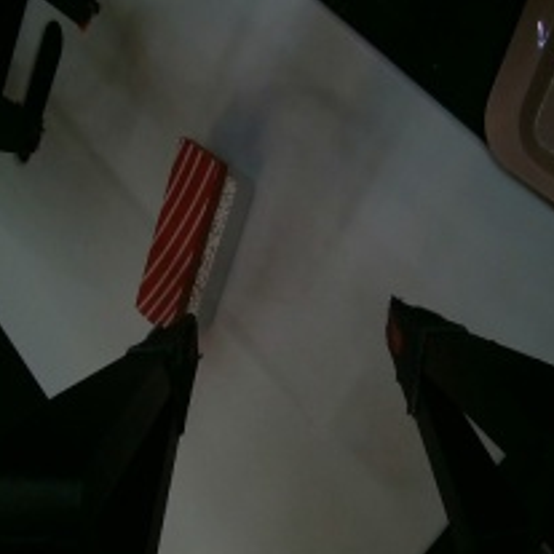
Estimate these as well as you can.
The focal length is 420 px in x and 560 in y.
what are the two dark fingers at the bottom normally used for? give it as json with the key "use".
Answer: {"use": "gripping and picking up objects"}
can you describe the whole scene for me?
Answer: it's a dim view looking down at a pale surface, with two dark gripper fingers reaching in from the bottom. a block that looks like a piece of sushi, with a red striped top and a speckled white side, lies near the left finger. part of a brownish, rounded-corner item shows at the top right, and some black parts poke in at the top left.
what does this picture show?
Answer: a dark robot-style gripper open over a pale surface, with a red and white striped sushi-like piece close to its left finger.
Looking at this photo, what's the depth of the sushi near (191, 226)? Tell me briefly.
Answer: The camera is 214 millimeters from the sushi near (191, 226).
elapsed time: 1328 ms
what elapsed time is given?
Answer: 1328 ms
